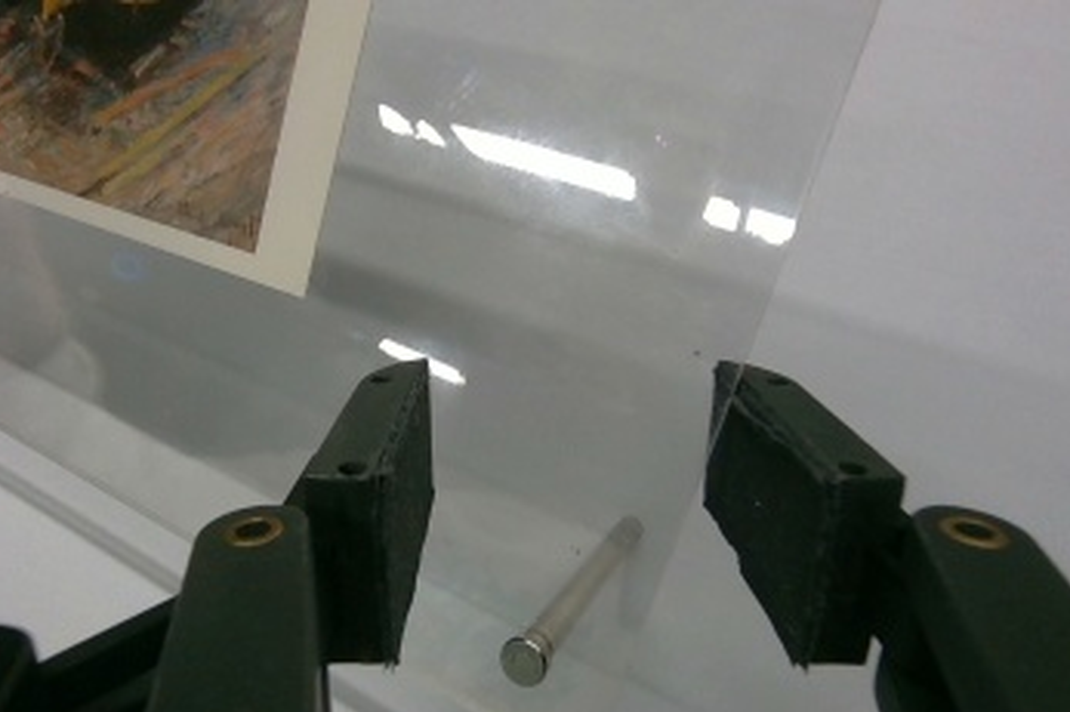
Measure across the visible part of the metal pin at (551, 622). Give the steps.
Actual size ≈ 4.6 cm
Opposite edges: (511, 680), (624, 518)
Size in pixels = √((624 − 511)² + (680 − 518)²) = 198 px
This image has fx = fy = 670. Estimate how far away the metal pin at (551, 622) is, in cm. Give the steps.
Distance from the camera = focal length × actual size ÷ size in pixels = 670 × 4.6 ÷ 198 = 15.6 cm
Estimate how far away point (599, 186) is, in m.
0.241
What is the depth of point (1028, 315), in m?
0.195
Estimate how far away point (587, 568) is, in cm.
15.8
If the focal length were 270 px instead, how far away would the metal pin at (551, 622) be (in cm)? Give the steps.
Distance from the camera = focal length × actual size ÷ size in pixels = 270 × 4.6 ÷ 198 = 6.3 cm
